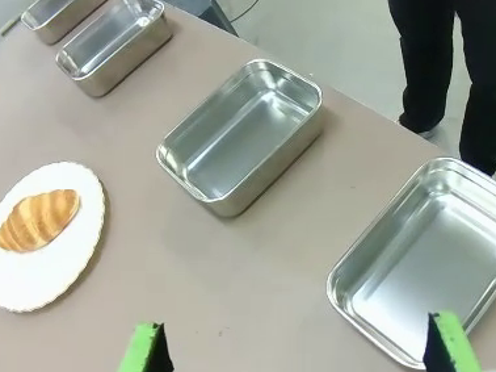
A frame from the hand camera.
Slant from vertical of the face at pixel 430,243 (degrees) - 88 degrees
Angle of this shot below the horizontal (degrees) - 54 degrees
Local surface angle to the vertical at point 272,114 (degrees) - 87 degrees
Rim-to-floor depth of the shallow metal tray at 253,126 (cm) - 5.2 cm
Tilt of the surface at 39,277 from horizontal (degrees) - 6 degrees
